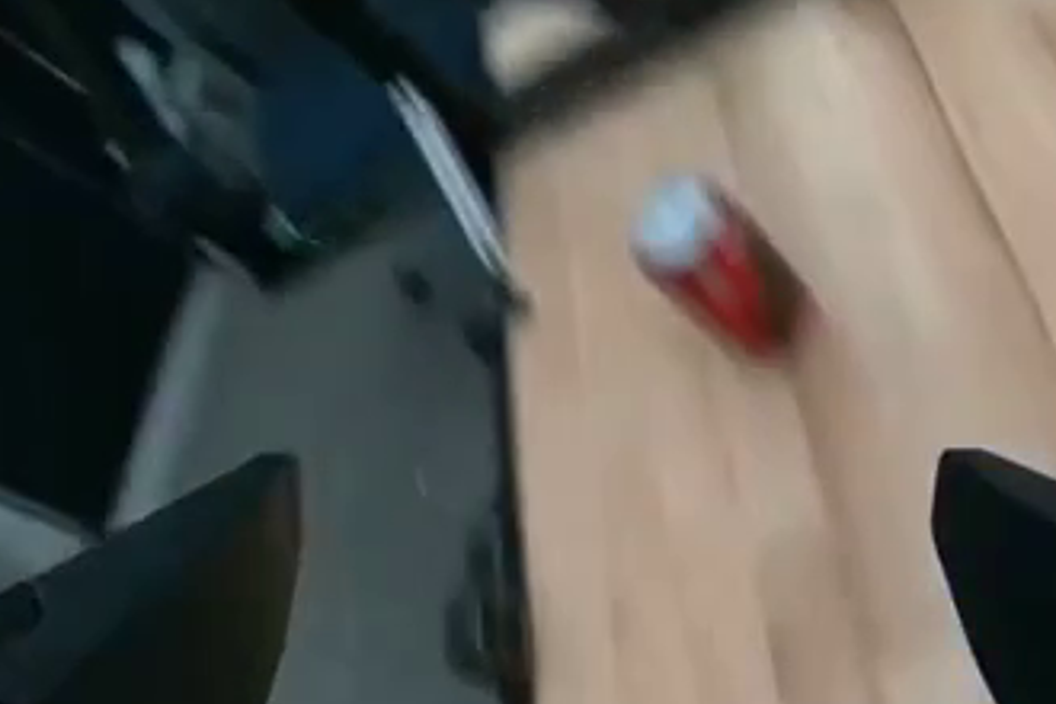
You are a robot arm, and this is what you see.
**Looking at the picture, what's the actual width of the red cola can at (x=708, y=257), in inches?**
2.4 inches

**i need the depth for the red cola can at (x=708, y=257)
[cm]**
55.0 centimetres

